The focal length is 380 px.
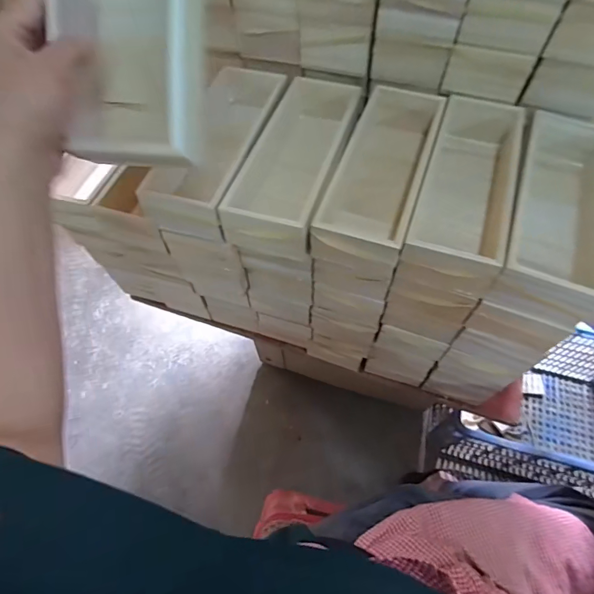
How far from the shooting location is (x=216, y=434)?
1117mm

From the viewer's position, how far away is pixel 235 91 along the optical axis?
23.97 inches

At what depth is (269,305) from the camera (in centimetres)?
62.9

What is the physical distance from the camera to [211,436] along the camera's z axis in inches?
43.85

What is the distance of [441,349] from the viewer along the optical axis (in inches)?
22.23

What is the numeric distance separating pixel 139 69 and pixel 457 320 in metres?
0.452

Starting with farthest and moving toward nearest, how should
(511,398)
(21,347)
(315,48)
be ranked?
(511,398)
(315,48)
(21,347)

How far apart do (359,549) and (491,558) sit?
6.38 inches

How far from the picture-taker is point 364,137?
534 millimetres

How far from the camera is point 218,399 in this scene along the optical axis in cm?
117.3

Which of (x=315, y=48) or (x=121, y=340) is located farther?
(x=121, y=340)

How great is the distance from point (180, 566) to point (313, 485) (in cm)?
94.4

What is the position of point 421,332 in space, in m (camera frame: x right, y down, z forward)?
(0.179, 0.051, 0.553)

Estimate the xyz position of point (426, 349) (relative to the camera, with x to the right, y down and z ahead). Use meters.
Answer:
(0.195, 0.079, 0.582)

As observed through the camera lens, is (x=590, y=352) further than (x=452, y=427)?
Yes

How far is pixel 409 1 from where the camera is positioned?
471 millimetres

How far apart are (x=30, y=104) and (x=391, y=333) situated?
488 mm

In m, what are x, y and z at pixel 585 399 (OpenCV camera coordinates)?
(0.849, 0.301, 1.131)

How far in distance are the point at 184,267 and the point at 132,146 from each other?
263 mm

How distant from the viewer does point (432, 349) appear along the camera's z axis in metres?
0.578

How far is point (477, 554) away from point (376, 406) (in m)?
0.685

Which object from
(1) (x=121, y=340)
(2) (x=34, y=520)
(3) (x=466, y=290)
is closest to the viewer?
(2) (x=34, y=520)
